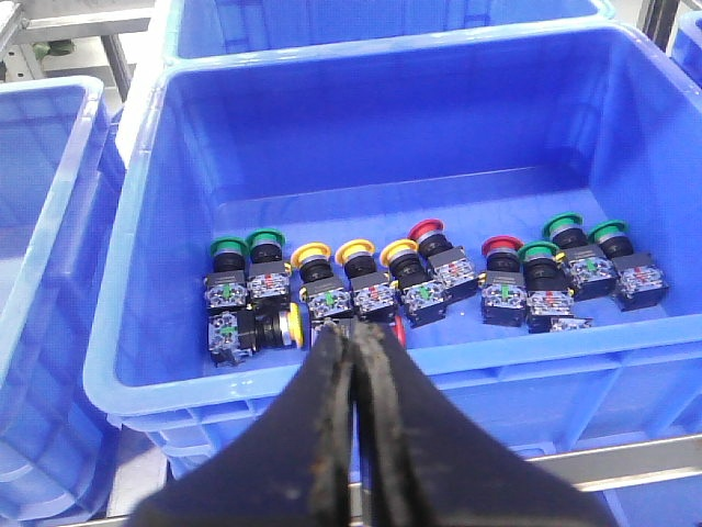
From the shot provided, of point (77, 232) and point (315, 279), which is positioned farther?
point (315, 279)

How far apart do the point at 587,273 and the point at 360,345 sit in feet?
1.35

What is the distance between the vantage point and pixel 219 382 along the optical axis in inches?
10.57

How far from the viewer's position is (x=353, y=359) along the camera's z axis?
10.8cm

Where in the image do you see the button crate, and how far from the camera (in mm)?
[133, 329], 312 mm

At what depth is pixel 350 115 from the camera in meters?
0.52

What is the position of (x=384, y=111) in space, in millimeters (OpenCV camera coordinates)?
(31, -124, 522)

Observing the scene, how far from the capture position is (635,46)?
1.521ft

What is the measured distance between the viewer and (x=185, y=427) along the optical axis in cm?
29.4

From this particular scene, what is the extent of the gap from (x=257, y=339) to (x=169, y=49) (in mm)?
281

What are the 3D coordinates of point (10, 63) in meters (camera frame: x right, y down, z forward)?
(-0.667, -0.343, 1.058)

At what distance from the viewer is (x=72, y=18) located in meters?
1.04

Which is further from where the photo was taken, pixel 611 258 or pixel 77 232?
pixel 611 258

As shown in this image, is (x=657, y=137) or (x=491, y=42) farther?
(x=491, y=42)

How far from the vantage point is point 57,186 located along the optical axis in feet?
1.23

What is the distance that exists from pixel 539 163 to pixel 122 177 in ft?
1.40

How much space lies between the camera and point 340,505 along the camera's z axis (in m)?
0.07

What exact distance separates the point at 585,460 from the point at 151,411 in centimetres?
28.7
